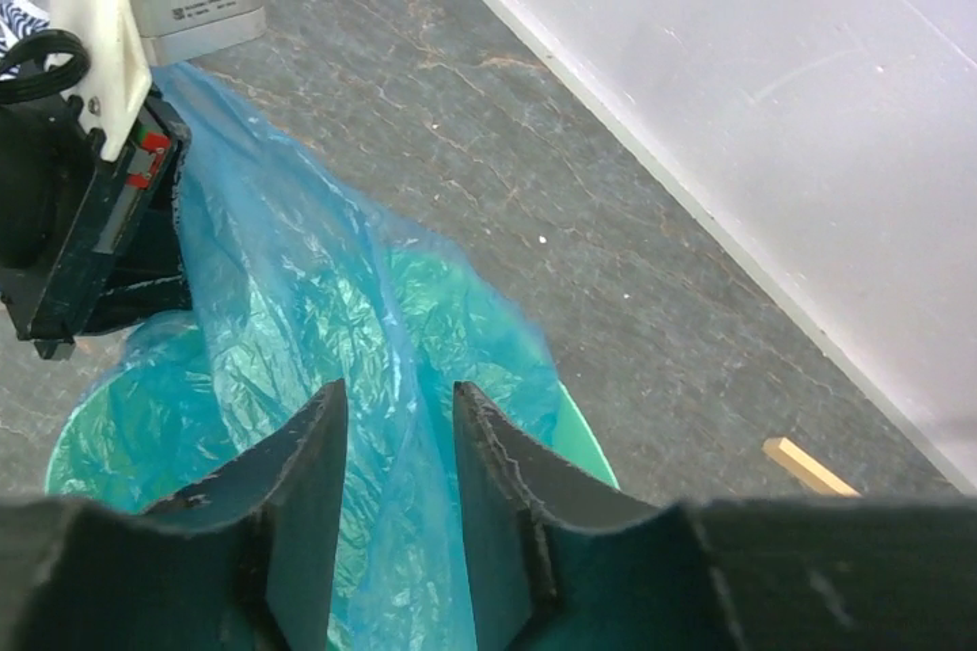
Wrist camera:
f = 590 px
If the camera pans right, does the bag located at (295,312) leave the frame later or earlier than whatever is at the centre right now?
A: later
B: earlier
B

To slide the bag located at (295,312) toward the centre of the photo, which side of it should you push on, left or right?
A: right
B: left
B

